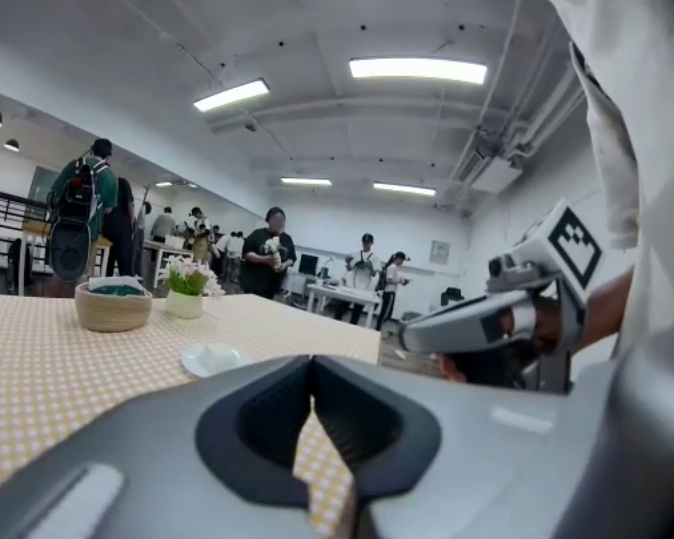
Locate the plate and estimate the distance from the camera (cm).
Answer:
(212, 359), 35.8 cm

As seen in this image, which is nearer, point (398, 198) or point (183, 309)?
point (183, 309)

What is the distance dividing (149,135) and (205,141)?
1173 mm

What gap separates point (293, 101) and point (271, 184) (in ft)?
9.821

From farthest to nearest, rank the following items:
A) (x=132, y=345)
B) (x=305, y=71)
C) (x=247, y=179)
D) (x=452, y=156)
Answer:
(x=247, y=179)
(x=452, y=156)
(x=305, y=71)
(x=132, y=345)

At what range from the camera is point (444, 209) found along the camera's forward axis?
4.786 m

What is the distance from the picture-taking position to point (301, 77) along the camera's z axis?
2.070 meters

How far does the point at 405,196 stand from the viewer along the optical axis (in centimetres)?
470.8

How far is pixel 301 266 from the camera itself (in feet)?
15.116

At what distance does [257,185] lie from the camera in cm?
481.3

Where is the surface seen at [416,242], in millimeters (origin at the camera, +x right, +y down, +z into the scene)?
(1970, -640, 4894)

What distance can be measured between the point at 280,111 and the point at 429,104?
223.5cm

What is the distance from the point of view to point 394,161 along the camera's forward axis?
369.6cm

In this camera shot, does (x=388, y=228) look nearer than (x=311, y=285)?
No

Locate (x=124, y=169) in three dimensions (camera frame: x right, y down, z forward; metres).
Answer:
(-4.537, -2.154, 2.604)

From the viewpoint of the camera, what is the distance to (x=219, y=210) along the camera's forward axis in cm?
467.8

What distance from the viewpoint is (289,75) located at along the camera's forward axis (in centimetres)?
202.4

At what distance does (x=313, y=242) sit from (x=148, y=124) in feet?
14.282
